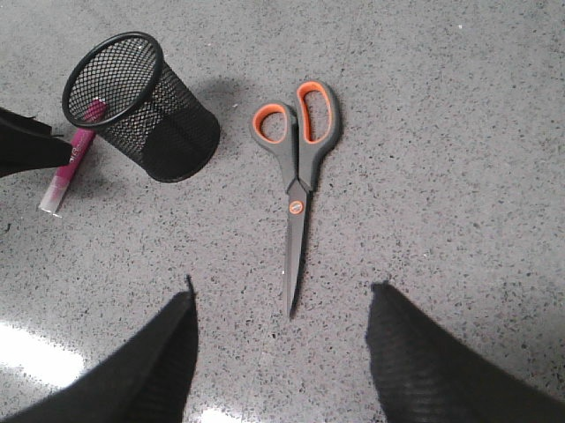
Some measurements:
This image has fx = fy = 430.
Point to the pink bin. No pink bin in view, so I can't say.
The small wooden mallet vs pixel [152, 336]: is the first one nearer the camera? I don't see the small wooden mallet anywhere in the frame.
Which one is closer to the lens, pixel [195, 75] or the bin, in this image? The bin is the nearer one.
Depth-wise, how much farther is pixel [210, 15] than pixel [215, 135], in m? Pixel [210, 15] is 0.093 m farther back.
